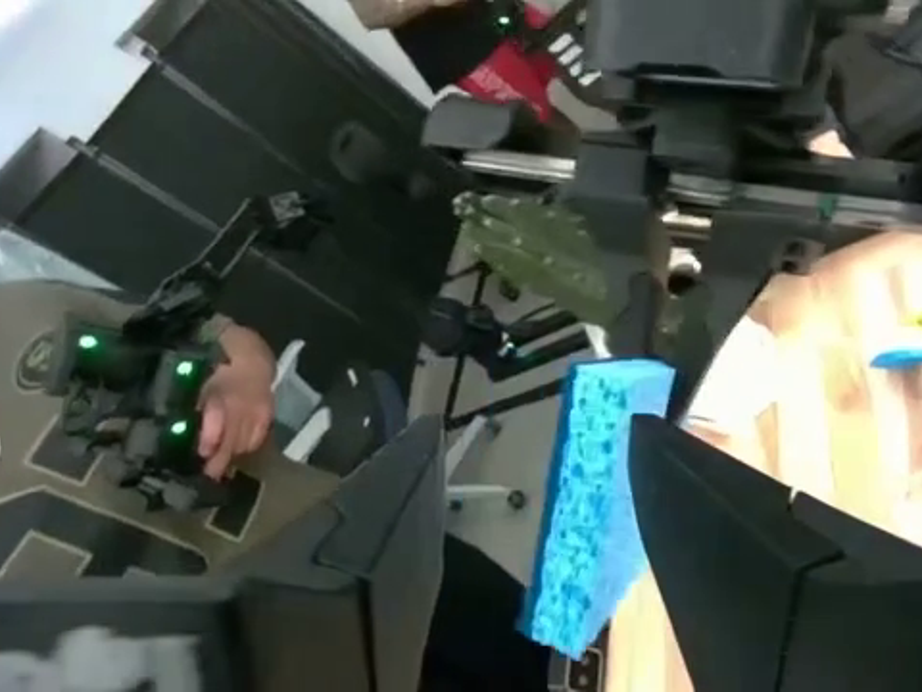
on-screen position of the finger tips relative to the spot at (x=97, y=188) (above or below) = below
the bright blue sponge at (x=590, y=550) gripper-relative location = right: 11mm, down: 33mm, forward: 14mm
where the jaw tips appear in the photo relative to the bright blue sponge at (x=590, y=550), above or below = above
